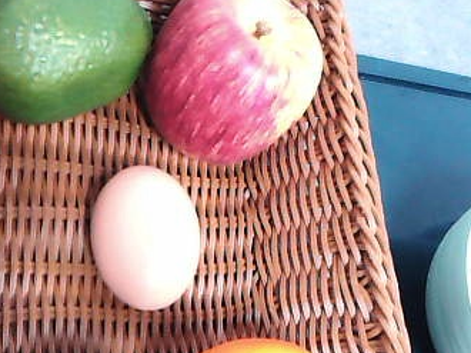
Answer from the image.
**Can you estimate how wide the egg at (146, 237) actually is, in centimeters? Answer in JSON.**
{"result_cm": 4.4}

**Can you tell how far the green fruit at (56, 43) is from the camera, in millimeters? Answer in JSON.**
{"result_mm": 240}

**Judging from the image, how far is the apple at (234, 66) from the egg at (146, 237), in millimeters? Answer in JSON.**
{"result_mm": 75}

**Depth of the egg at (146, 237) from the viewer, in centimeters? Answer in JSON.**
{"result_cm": 25.0}

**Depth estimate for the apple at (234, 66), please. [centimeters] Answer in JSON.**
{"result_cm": 25.3}

